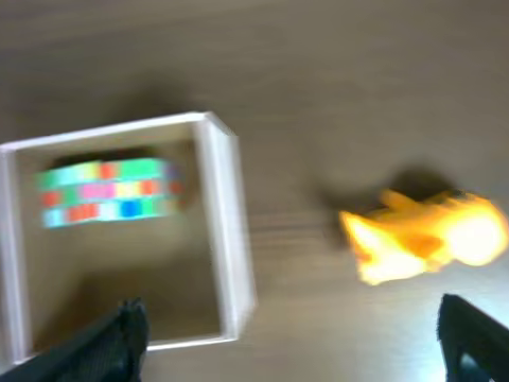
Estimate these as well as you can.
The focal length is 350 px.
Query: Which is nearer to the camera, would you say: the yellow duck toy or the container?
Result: The yellow duck toy is nearer.
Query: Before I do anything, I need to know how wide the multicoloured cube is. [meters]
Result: 0.056 metres
